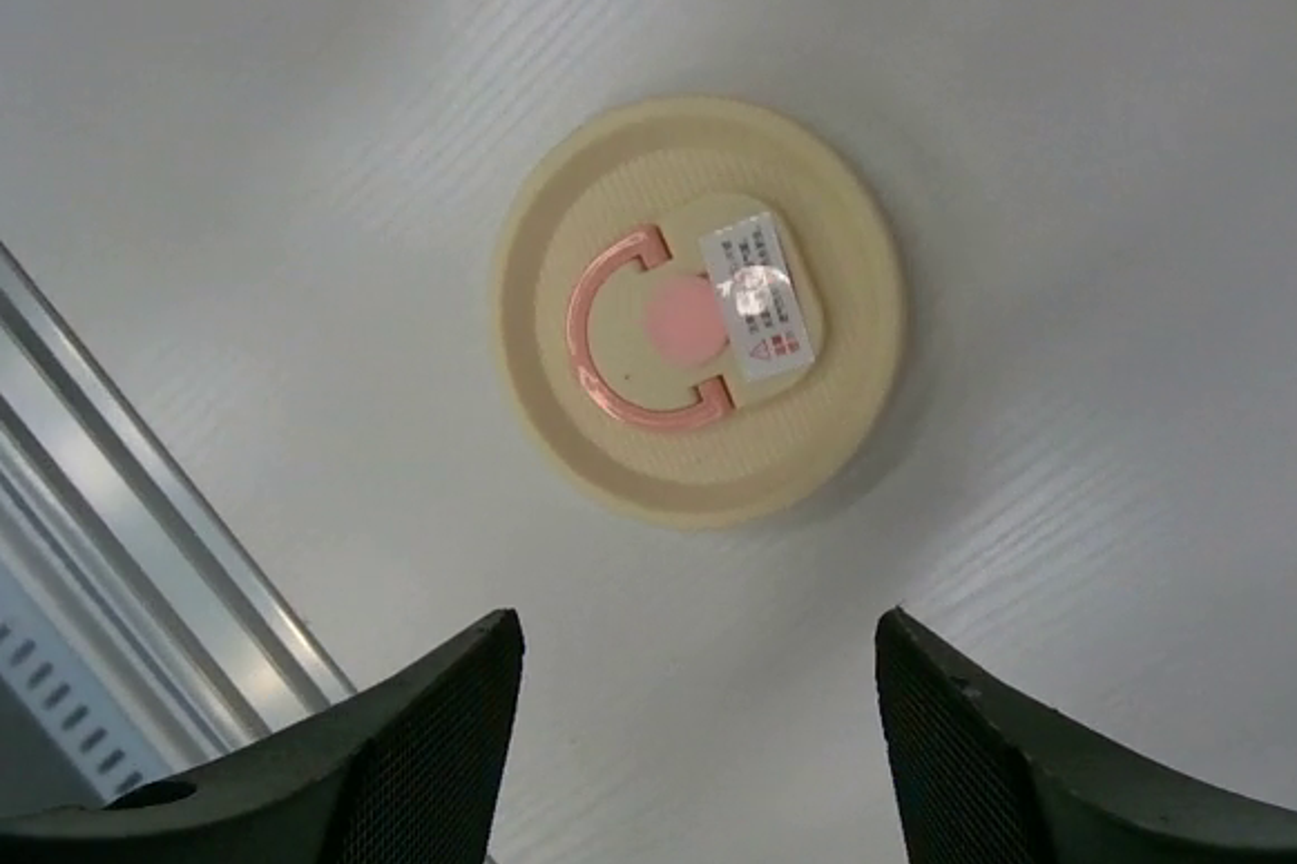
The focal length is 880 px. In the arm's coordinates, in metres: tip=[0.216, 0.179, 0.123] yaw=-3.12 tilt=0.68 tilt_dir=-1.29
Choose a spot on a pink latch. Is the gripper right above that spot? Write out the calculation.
Pink latch: at (583, 320)
Where the gripper would land: (768, 505)
Gap right in the picture ≈ -0.053 m
Gap up in the picture ≈ 0.049 m
Picture right, in the arm's axes = (cos(yaw), sin(yaw)) = (cos(-3.12), sin(-3.12)) = (-1.000, -0.022)
Picture up, in the arm's axes = (-sin(yaw), cos(yaw)) = (0.022, -1.000)
Move = gap right * picture right + gap up * picture up = -0.053 * (-1.000, -0.022) + 0.049 * (0.022, -1.000) = (0.054, -0.048) m
Target = tip + move = (0.216, 0.179) + (0.054, -0.048) = (0.270, 0.131) m
Distance to move = sqrt(0.054^2 + (-0.048)^2) = 0.072 m
Lined up (within 0.02 m)? 0.072 >= 0.02, so no
